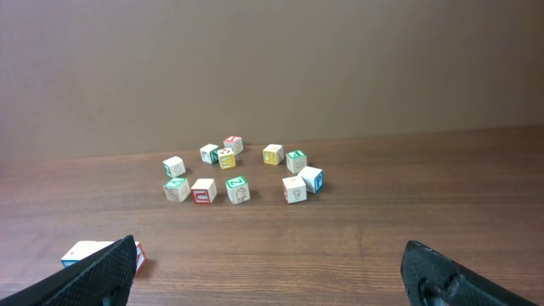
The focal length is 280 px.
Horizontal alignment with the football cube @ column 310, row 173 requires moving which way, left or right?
right
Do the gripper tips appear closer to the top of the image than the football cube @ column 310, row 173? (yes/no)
no
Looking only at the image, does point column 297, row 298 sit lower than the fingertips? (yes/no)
yes
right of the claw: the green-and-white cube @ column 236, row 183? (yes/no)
no
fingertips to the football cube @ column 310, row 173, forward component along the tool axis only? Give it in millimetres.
315
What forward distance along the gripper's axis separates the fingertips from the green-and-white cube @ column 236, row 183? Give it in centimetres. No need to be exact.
31
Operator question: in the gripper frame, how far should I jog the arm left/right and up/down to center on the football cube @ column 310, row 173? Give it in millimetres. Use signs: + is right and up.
[63, -143]
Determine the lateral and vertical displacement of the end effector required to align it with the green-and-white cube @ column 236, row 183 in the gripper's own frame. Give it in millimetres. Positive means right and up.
[-55, -158]
